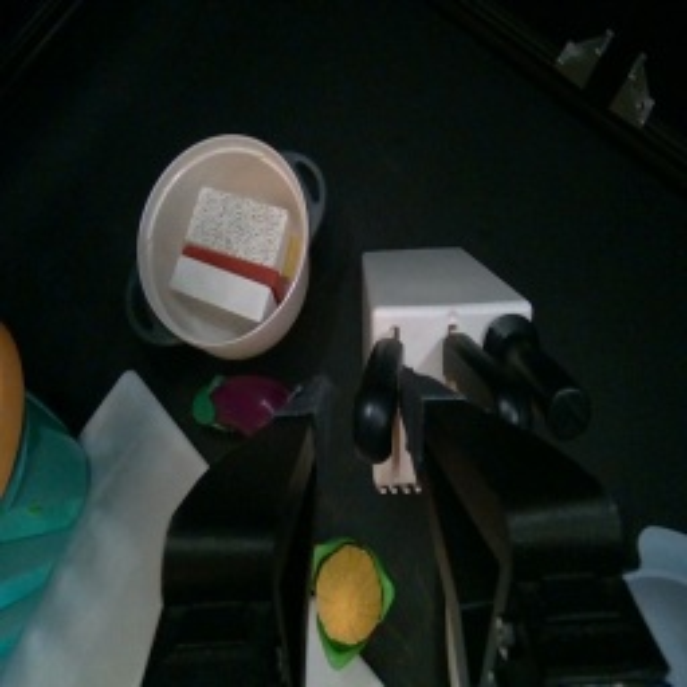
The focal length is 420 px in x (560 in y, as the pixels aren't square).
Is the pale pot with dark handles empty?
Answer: No, there is a block-shaped item inside it.
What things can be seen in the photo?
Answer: There is a pale pot holding a sponge-like block, a white knife block with black-handled tools, a purple toy vegetable, a yellow and green toy vegetable, a teal container with something orange by it, and some white items.
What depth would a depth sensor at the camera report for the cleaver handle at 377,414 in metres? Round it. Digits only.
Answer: 0.13
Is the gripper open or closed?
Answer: The gripper is open.
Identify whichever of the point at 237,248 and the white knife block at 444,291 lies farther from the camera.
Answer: point at 237,248
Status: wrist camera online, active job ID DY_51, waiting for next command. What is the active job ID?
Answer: DY_51
